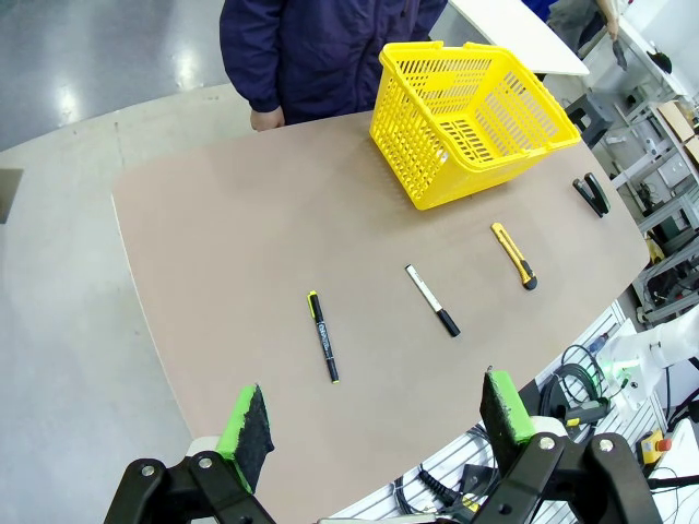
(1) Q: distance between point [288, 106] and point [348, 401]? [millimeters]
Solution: 580
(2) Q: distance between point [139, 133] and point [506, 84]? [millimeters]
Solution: 1561
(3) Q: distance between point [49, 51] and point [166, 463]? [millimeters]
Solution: 2304
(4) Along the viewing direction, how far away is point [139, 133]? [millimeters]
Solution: 1567
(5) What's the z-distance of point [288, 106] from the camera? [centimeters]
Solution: 76.2
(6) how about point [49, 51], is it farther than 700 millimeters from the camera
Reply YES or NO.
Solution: YES
